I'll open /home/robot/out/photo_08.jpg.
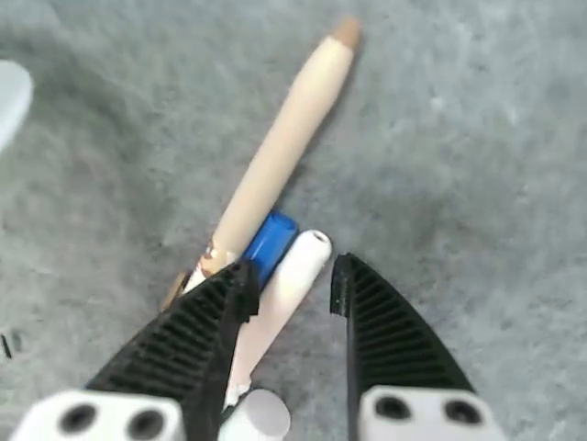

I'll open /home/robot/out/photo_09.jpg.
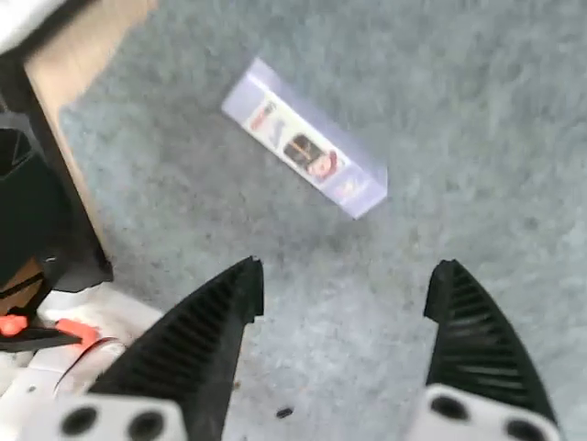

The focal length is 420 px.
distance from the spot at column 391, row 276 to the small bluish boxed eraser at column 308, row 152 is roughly 69 millimetres
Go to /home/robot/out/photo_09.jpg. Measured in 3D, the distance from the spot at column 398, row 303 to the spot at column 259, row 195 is 82 millimetres.
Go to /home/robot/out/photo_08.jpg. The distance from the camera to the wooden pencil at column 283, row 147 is 112 millimetres.
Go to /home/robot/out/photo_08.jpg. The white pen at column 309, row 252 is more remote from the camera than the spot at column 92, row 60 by 20 millimetres.
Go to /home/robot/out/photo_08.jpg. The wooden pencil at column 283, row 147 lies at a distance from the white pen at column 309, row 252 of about 34 millimetres.
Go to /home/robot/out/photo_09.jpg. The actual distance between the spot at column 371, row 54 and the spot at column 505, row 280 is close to 109 millimetres.
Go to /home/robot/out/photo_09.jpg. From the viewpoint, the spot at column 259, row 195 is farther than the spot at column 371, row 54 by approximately 41 millimetres.
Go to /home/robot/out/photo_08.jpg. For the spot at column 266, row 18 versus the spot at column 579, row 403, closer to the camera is the spot at column 266, row 18.
